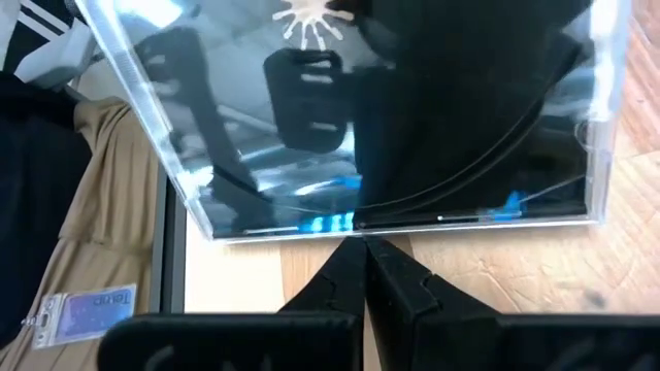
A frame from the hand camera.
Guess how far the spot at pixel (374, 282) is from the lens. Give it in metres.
Roughly 0.087m.

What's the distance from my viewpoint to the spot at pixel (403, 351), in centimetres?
The spot at pixel (403, 351) sits about 6.6cm away.

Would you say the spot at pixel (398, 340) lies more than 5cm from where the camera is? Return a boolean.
true

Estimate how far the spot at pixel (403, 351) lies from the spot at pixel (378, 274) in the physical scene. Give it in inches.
Just about 0.8in.

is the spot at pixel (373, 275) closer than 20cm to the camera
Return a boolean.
true

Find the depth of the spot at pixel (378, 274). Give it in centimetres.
Roughly 8.3cm.

